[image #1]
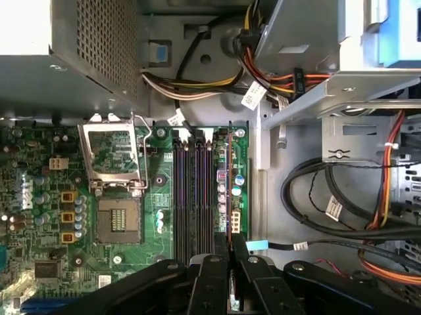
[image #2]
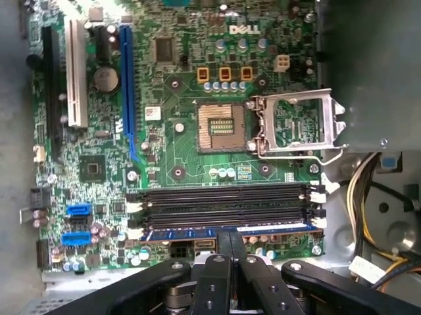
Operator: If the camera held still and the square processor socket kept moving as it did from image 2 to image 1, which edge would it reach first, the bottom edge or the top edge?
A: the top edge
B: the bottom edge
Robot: B
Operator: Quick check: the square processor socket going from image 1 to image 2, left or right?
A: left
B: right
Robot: B
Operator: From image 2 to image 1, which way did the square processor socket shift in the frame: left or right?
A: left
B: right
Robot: A
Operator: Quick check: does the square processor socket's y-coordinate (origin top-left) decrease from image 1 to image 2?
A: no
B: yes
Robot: B
